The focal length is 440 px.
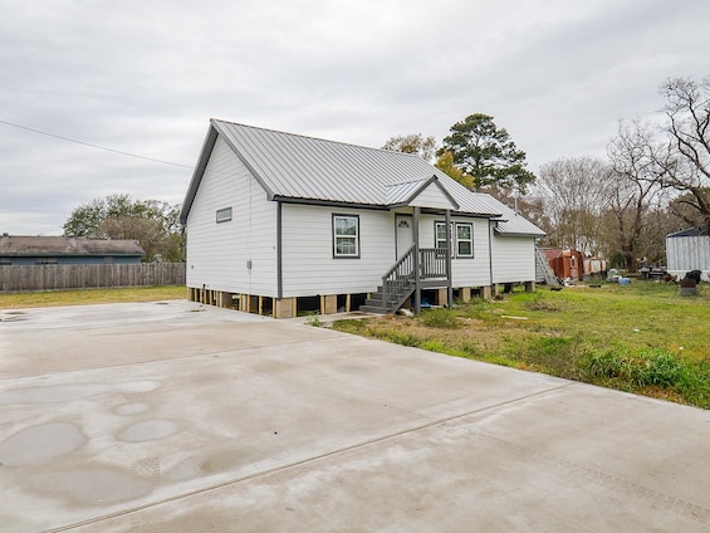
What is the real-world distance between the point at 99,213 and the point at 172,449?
2067 inches

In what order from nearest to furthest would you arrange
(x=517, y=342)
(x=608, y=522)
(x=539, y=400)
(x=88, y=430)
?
(x=608, y=522) < (x=88, y=430) < (x=539, y=400) < (x=517, y=342)

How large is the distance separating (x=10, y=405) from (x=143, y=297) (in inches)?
690

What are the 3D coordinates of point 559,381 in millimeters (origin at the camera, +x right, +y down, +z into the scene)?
(2692, 1514, 5881)

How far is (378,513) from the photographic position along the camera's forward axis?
8.58 feet

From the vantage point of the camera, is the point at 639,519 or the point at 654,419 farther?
the point at 654,419

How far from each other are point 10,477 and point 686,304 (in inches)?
699

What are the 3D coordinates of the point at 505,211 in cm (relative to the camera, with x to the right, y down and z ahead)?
(716, -260, 2119)

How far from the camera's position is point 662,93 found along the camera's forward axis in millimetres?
22369

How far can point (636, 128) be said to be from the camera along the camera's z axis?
2547 cm

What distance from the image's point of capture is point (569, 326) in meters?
10.5

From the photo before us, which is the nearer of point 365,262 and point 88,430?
point 88,430

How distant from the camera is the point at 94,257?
34042 mm

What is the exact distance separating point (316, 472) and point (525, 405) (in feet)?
8.79

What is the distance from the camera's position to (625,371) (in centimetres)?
585

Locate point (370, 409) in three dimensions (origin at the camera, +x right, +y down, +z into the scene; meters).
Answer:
(0.16, 1.51, 4.68)

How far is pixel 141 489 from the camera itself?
290 centimetres

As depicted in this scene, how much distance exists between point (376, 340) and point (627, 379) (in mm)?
4455

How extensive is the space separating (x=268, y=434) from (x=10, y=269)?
94.2 ft

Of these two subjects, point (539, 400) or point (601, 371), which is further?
point (601, 371)

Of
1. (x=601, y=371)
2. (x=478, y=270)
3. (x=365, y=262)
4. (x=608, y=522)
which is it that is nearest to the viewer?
(x=608, y=522)

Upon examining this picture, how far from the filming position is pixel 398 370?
6458 millimetres

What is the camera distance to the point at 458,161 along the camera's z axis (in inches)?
1688
